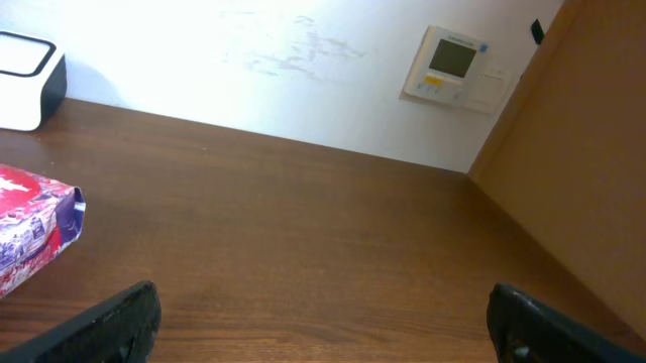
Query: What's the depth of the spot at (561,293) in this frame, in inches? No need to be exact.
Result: Approx. 18 inches
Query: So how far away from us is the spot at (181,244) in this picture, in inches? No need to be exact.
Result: Approx. 13 inches
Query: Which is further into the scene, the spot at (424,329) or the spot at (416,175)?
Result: The spot at (416,175)
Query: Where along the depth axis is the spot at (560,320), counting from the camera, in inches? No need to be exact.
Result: Approx. 3 inches
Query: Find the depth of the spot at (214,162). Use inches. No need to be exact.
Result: Approx. 19 inches
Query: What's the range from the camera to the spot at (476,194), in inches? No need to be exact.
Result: Approx. 27 inches
